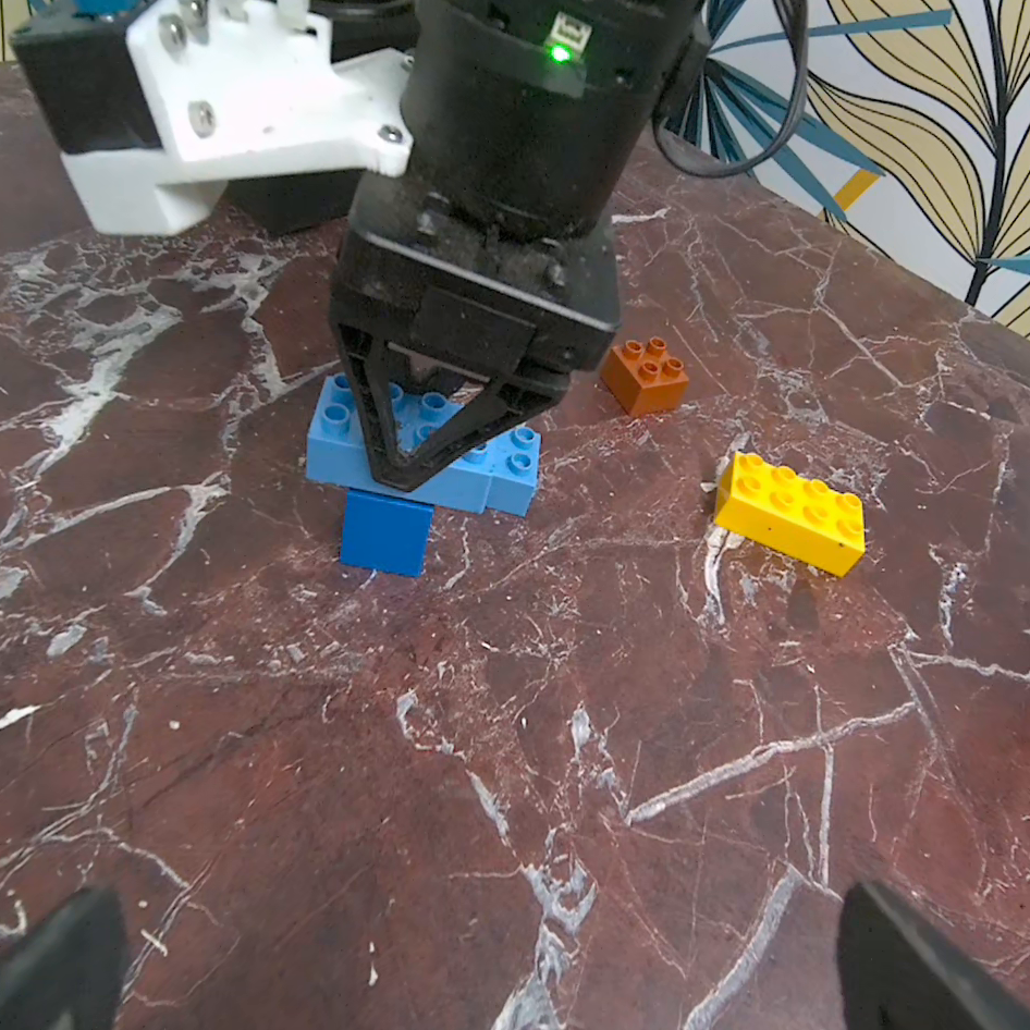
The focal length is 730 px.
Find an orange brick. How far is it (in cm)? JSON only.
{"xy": [646, 376], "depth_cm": 37.7}
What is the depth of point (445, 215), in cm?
17.1
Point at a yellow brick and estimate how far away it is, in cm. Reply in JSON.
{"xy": [776, 507], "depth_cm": 33.5}
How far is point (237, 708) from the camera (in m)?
0.243
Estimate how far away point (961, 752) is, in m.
0.295
